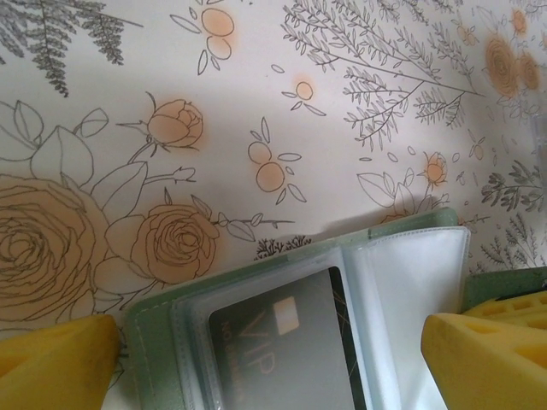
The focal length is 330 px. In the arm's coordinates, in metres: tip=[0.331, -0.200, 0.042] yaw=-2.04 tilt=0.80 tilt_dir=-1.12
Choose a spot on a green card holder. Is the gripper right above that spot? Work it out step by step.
Green card holder: at (149, 324)
Where the gripper would land: (257, 319)
Offset right in the image ≈ -0.032 m
Offset up in the image ≈ 0.002 m
Image right, in the arm's axes = (cos(yaw), sin(yaw)) = (cos(-2.04), sin(-2.04)) = (-0.452, -0.892)
Image up, in the arm's axes = (-sin(yaw), cos(yaw)) = (0.892, -0.452)
Move = offset right × image right + offset up × image up = -0.032 × (-0.452, -0.892) + 0.002 × (0.892, -0.452) = (0.016, 0.028) m
New position = tip + move = (0.331, -0.200) + (0.016, 0.028) = (0.347, -0.172) m
Distance to move = √(0.016² + 0.028²) = 0.032 m
Lined up (within 0.02 m)? 0.032 ≥ 0.02, so no
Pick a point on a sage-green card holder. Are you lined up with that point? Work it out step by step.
Sage-green card holder: at (169, 326)
Where the gripper would land: (257, 319)
Offset right in the image ≈ -0.027 m
Offset up in the image ≈ 0.000 m
Image right, in the arm's axes = (cos(yaw), sin(yaw)) = (cos(-2.04), sin(-2.04)) = (-0.452, -0.892)
Image up, in the arm's axes = (-sin(yaw), cos(yaw)) = (0.892, -0.452)
Move = offset right × image right + offset up × image up = -0.027 × (-0.452, -0.892) + 0.000 × (0.892, -0.452) = (0.012, 0.024) m
New position = tip + move = (0.331, -0.200) + (0.012, 0.024) = (0.343, -0.176) m
Distance to move = √(0.012² + 0.024²) = 0.027 m
Lined up (within 0.02 m)? 0.027 ≥ 0.02, so no
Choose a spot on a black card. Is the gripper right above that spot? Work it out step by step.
Black card: at (284, 346)
Where the gripper would land: (257, 319)
Offset right in the image ≈ 0.011 m
Offset up in the image ≈ -0.010 m
Image right, in the arm's axes = (cos(yaw), sin(yaw)) = (cos(-2.04), sin(-2.04)) = (-0.452, -0.892)
Image up, in the arm's axes = (-sin(yaw), cos(yaw)) = (0.892, -0.452)
Move = offset right × image right + offset up × image up = 0.011 × (-0.452, -0.892) + (-0.010) × (0.892, -0.452) = (-0.014, -0.005) m
New position = tip + move = (0.331, -0.200) + (-0.014, -0.005) = (0.317, -0.205) m
Distance to move = √((-0.014)² + (-0.005)²) = 0.015 m
Lined up (within 0.02 m)? 0.015 < 0.02, so yes
